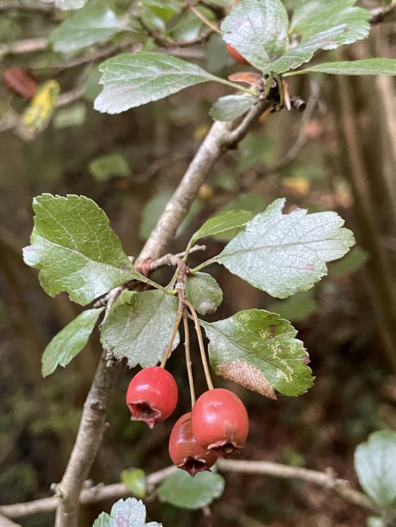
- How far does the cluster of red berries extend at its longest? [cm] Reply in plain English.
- 2.4 cm.
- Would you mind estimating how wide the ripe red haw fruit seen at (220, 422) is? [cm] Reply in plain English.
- Best guess: 1.0 cm.
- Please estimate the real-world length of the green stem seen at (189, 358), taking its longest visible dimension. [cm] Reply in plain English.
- 2.0 cm end to end.
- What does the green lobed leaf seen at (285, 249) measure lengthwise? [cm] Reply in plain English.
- I'd guess 2.7 cm.
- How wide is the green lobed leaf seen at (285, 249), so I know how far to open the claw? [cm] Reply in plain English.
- Maybe 1.8 cm.
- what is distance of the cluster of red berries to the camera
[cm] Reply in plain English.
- About 10.3 cm from the camera.
